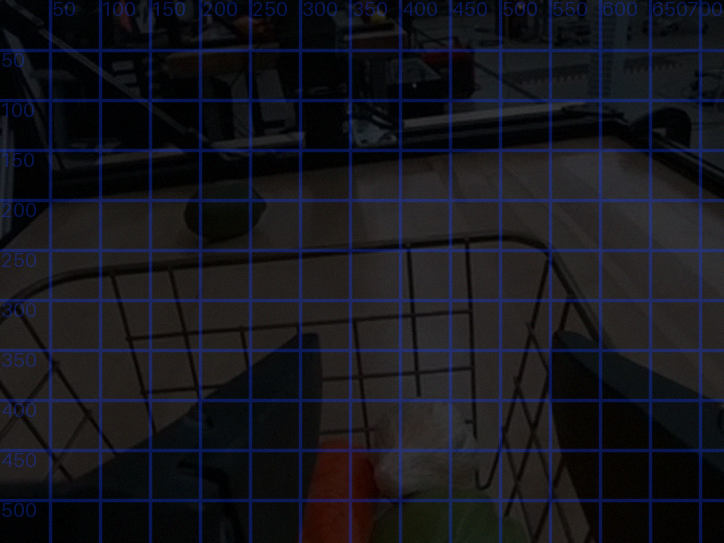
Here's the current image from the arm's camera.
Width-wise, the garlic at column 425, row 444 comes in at 4.1 centimeters.
